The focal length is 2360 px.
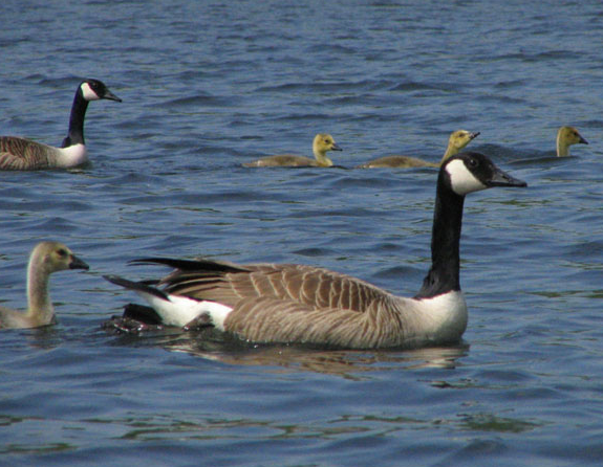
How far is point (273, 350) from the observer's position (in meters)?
16.5

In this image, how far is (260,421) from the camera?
43.4 ft

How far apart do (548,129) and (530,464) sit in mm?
26381

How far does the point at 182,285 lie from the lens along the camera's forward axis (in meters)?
17.0

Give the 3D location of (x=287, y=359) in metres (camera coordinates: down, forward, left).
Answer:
(0.86, 15.98, 0.09)

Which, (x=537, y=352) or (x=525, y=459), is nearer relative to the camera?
(x=525, y=459)

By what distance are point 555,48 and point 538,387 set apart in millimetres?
43280

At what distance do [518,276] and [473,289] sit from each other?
809 mm

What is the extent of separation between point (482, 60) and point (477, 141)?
19648mm

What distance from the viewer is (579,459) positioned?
12180 millimetres

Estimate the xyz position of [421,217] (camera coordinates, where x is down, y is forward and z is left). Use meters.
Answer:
(-0.18, 25.92, -1.31)

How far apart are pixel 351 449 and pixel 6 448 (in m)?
1.79

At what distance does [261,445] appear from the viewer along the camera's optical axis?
12.4m

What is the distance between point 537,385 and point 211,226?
10.2 m

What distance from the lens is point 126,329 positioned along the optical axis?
16877mm

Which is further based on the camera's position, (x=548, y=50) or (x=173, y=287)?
(x=548, y=50)

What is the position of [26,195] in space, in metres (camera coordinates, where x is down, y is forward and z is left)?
(-0.46, 28.58, 3.33)

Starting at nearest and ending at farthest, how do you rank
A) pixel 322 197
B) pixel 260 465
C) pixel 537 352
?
pixel 260 465, pixel 537 352, pixel 322 197

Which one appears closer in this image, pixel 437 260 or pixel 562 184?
pixel 437 260

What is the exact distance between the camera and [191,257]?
2175cm

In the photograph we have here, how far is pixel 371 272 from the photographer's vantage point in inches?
832

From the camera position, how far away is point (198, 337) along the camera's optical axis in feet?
55.0

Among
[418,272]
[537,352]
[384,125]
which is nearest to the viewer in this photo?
[537,352]
